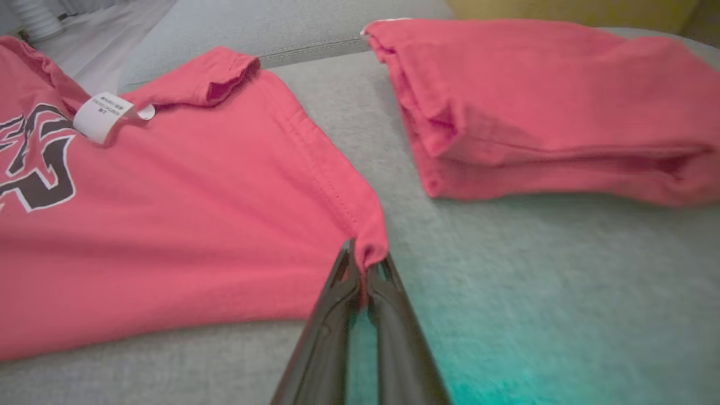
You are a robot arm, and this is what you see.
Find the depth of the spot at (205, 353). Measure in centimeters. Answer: About 9.2 centimeters
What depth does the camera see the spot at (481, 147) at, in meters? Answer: About 0.099 meters
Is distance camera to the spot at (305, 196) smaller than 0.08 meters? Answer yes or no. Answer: No
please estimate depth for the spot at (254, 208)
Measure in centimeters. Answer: About 12.8 centimeters
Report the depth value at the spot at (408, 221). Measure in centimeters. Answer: About 11.7 centimeters
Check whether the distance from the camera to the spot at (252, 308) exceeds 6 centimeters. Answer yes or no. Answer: Yes
